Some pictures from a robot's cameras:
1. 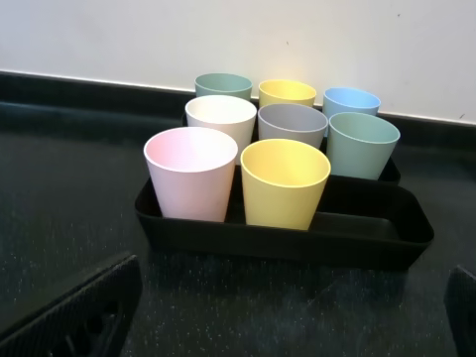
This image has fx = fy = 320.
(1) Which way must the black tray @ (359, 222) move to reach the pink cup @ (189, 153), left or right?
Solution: Left.
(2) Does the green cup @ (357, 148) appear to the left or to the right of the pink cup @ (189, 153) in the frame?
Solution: Right.
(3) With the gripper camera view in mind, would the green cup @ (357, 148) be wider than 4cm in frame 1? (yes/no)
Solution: Yes.
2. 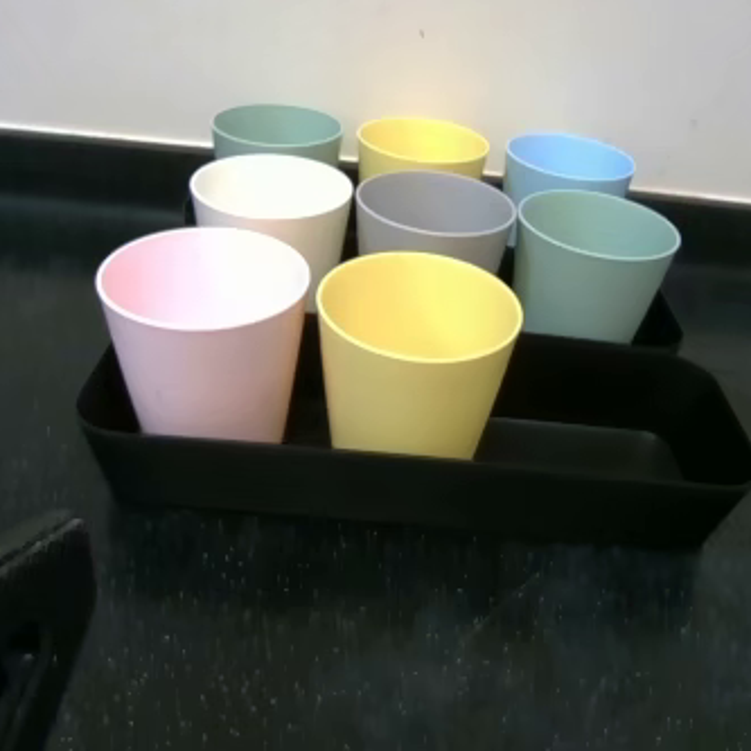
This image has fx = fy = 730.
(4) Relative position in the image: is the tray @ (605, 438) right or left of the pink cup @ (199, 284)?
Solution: Right.
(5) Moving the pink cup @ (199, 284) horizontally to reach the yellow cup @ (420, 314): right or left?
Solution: Right.
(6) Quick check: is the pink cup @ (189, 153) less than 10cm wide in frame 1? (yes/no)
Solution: Yes.
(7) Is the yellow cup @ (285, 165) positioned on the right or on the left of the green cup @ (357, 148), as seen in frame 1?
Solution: Left.
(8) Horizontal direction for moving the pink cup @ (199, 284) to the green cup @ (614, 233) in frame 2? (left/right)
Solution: Right.
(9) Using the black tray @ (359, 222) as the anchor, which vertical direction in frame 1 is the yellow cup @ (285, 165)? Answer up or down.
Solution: Up.
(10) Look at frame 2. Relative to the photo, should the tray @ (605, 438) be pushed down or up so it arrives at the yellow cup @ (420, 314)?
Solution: Up.
